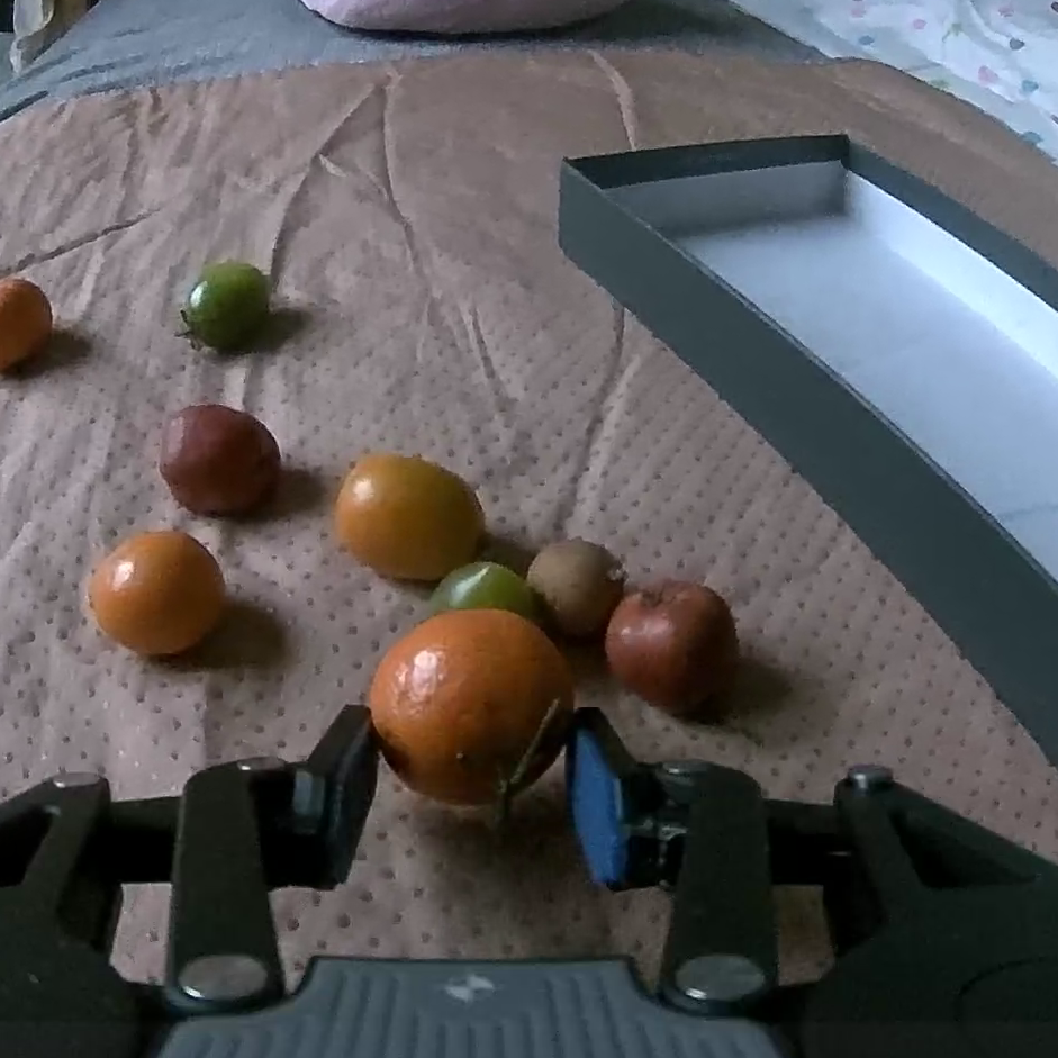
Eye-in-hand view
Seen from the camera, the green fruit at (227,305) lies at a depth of 11.8 inches.
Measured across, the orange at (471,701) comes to 1.4 inches.
